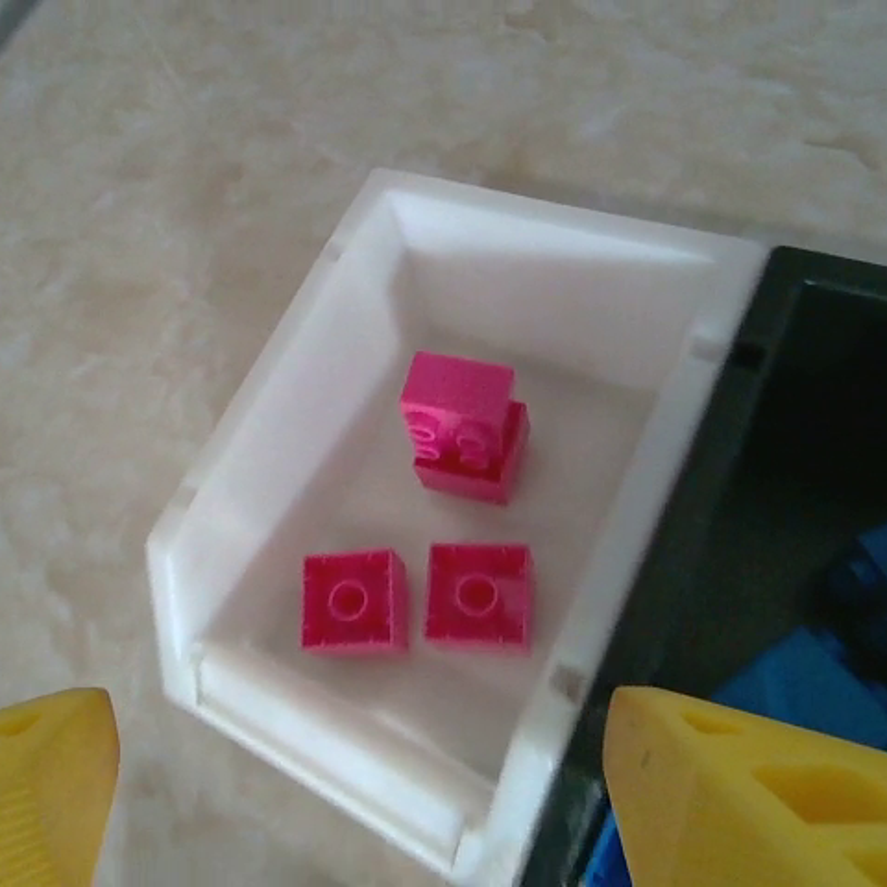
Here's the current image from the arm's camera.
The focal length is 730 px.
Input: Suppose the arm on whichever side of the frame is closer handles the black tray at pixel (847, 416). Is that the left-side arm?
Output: no
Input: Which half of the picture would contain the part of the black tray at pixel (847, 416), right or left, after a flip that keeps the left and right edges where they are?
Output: right
